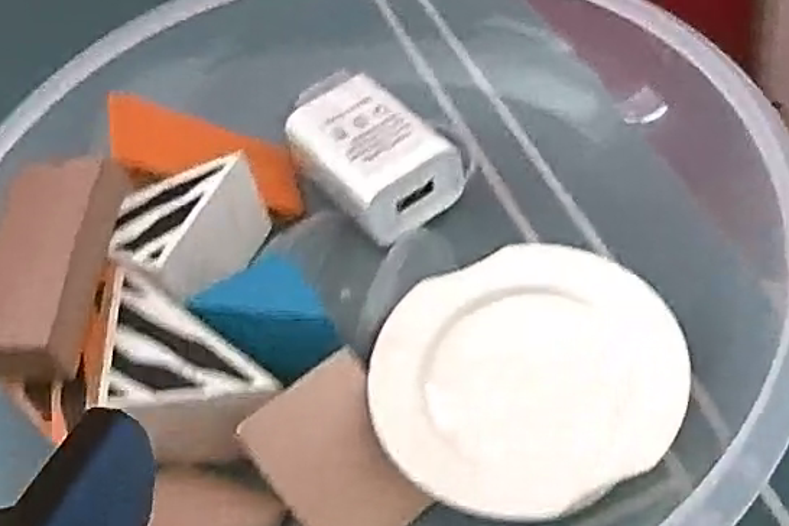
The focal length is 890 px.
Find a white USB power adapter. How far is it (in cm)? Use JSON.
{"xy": [363, 149], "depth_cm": 23.2}
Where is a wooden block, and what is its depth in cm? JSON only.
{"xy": [315, 442], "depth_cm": 17.8}
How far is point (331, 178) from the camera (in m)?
0.231
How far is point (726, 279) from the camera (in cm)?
21.3
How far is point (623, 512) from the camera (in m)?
0.180
